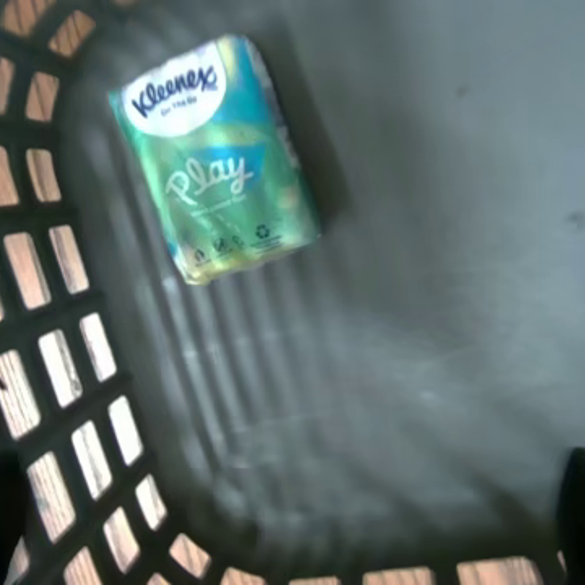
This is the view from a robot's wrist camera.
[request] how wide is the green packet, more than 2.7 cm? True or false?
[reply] true
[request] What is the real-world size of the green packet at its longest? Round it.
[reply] 7 cm
